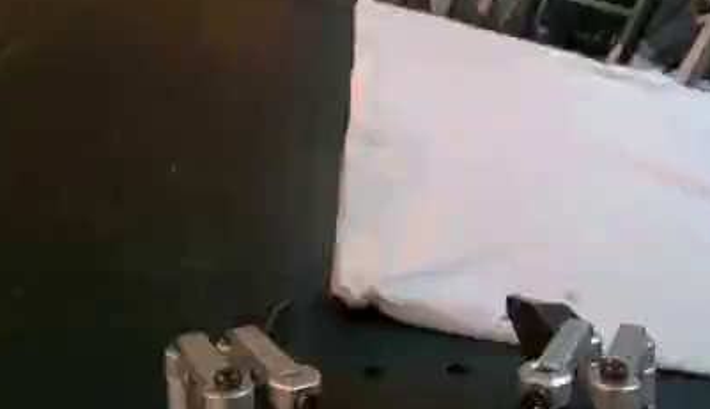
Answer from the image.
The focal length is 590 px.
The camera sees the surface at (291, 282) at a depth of 29 cm.
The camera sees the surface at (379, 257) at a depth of 32 cm.
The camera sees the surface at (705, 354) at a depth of 30 cm.
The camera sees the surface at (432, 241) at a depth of 34 cm.
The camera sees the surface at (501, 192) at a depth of 40 cm.
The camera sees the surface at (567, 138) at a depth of 50 cm.
